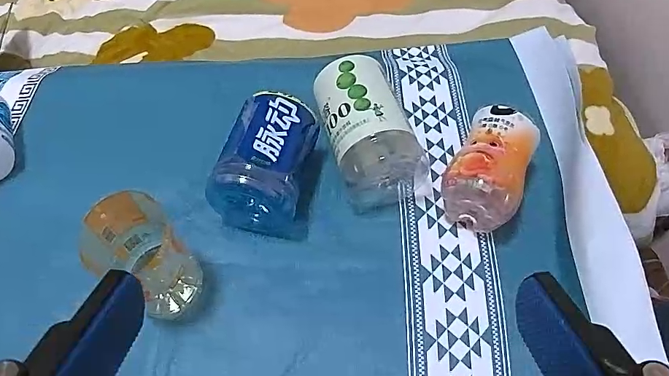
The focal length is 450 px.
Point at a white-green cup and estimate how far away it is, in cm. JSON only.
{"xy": [365, 127], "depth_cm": 30.7}
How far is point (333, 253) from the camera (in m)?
0.313
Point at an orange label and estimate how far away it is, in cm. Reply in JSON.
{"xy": [139, 251], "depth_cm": 24.1}
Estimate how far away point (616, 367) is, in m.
0.066
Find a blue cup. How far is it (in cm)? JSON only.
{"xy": [267, 157], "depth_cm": 29.4}
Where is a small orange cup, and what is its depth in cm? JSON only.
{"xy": [493, 167], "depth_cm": 28.7}
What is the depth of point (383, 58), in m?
0.443
